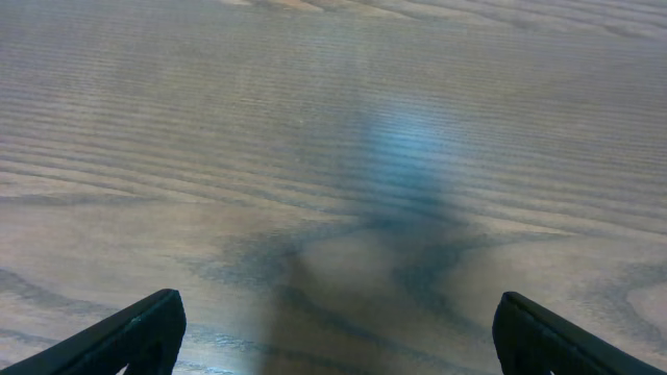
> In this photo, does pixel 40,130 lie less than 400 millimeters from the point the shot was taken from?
Yes.
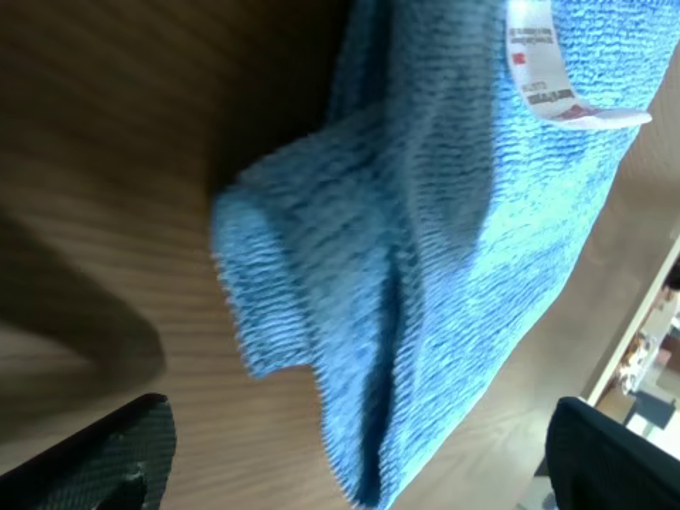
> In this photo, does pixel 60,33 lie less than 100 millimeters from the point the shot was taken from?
Yes.
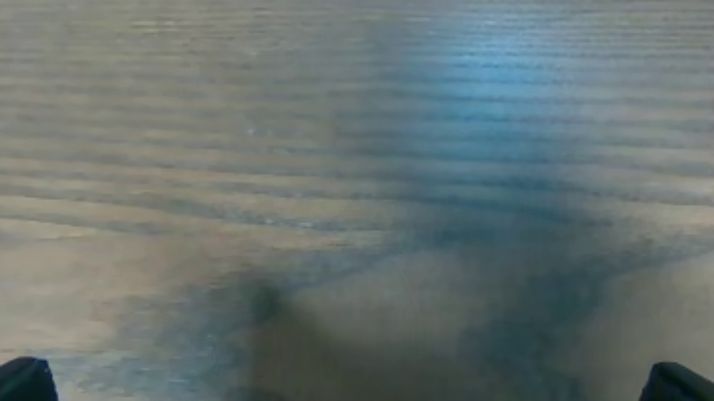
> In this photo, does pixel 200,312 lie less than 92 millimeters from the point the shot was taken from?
No.
